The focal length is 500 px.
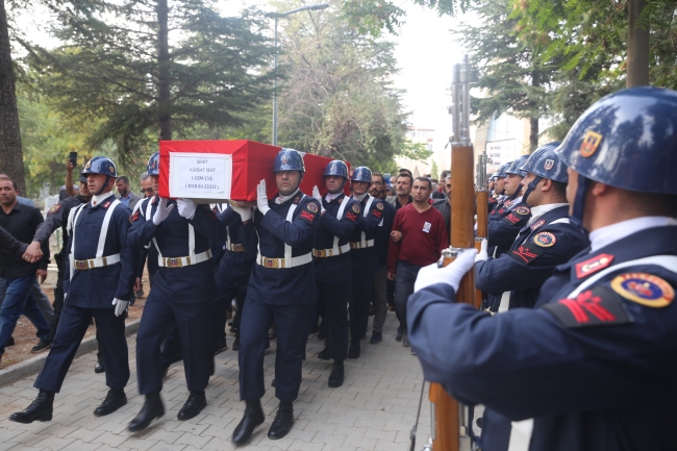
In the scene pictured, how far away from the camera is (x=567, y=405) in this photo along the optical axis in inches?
47.7

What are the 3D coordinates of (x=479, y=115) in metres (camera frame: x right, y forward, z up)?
(5.72, 20.47, 4.48)

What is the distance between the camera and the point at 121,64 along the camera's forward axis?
403 inches

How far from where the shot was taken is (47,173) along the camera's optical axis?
28.3 metres

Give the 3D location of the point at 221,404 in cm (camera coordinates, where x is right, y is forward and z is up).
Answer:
(-115, 497, -176)

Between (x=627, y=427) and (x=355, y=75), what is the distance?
23.3m

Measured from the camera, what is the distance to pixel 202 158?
4.30 metres

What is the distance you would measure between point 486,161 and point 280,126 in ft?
65.7

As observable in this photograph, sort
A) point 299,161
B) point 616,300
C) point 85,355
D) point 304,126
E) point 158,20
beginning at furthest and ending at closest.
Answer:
point 304,126
point 158,20
point 85,355
point 299,161
point 616,300

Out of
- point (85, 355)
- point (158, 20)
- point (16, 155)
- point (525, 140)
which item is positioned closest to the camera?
point (85, 355)

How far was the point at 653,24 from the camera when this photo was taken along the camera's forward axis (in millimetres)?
5066

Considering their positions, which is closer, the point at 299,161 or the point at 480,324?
the point at 480,324

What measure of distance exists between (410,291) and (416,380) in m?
1.15

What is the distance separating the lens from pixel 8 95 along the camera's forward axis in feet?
25.8

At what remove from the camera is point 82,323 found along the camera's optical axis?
182 inches

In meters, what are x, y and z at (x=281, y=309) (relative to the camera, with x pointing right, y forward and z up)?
(-0.51, 4.55, -0.76)

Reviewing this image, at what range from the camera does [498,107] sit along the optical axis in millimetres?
19641

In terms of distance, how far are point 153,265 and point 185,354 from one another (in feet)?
6.81

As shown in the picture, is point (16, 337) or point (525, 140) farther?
point (525, 140)

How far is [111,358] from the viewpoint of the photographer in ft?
15.6

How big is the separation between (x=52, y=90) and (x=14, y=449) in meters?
8.02

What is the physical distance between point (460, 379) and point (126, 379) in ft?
14.5
